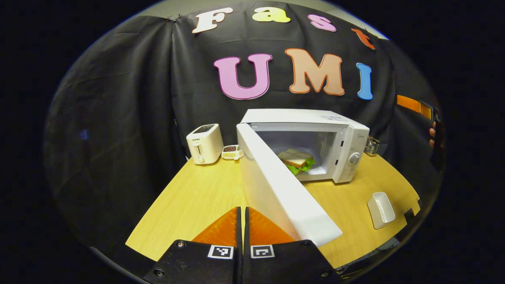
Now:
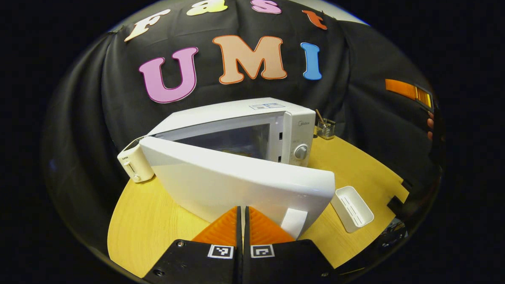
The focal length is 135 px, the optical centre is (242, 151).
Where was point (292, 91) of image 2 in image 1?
[347, 108]
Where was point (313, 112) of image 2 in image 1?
[368, 129]
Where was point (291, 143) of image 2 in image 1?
[349, 150]
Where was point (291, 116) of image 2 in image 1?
[352, 129]
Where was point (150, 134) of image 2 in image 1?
[243, 122]
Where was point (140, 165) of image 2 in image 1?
[208, 149]
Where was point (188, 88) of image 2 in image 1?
[261, 90]
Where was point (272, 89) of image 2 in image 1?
[331, 103]
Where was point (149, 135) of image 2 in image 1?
[244, 122]
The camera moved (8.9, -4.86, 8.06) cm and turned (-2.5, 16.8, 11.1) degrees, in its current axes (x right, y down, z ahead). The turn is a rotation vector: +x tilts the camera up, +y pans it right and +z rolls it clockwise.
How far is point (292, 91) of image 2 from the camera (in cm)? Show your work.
In image 1: (347, 108)
Lens distortion: too large to triangulate
Depth by eye ≈ 61.5 cm
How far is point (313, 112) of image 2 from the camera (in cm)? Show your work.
In image 1: (368, 129)
Lens distortion: too large to triangulate
Depth by eye ≈ 27.4 cm
